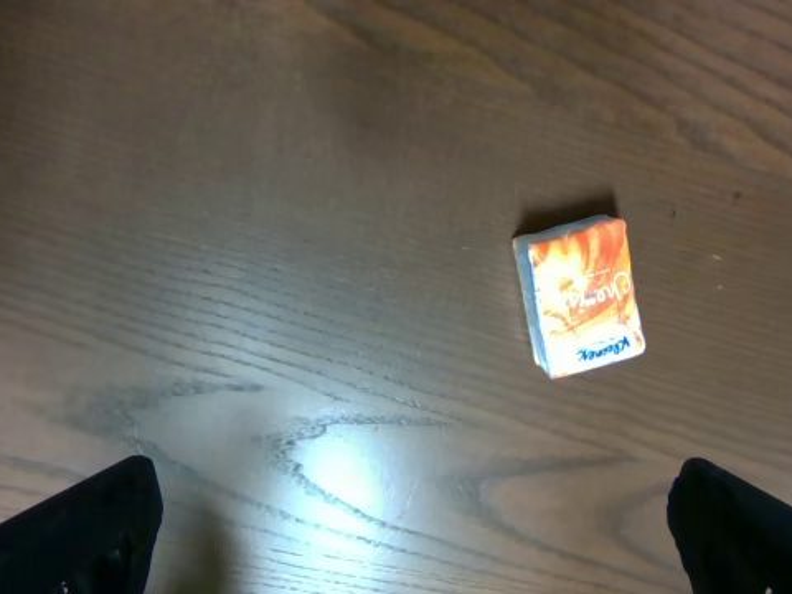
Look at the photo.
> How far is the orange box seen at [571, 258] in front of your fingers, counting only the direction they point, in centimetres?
17.3 cm
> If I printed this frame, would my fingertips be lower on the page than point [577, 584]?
No
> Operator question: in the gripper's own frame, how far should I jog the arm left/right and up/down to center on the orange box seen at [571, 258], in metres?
Right: 0.078 m, then down: 0.025 m
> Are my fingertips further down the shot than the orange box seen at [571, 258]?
Yes
